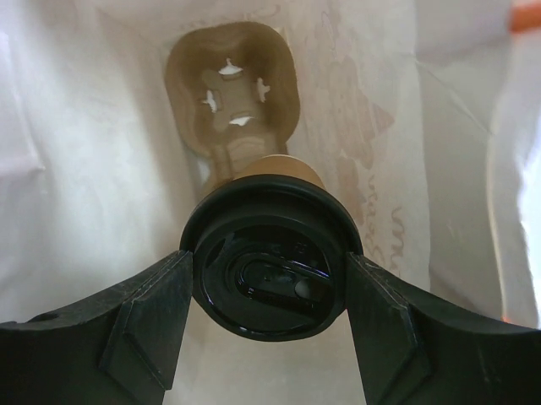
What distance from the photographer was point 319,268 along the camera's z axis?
5.53 inches

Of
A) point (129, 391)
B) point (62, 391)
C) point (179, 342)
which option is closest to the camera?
point (62, 391)

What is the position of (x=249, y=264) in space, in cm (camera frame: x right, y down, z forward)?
(-0.8, 2.7, 14.4)

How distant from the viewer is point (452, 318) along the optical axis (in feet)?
0.232

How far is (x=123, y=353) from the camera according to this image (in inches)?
3.05

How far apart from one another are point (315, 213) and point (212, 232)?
0.043 m

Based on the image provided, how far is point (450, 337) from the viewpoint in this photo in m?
0.058

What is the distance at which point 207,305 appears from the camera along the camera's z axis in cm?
15.1

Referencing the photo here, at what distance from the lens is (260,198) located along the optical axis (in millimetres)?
139

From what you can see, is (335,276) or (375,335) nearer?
(375,335)

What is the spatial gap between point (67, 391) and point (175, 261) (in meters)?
0.065

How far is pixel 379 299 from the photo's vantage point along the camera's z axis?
9.5cm

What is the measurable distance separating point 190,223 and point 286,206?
1.70 inches

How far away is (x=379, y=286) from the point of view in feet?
0.321

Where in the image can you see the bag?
(127,135)

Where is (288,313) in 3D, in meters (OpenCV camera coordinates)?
(0.009, 0.050, 0.149)

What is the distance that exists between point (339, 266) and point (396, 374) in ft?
0.188

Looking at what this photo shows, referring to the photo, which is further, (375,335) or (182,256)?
(182,256)
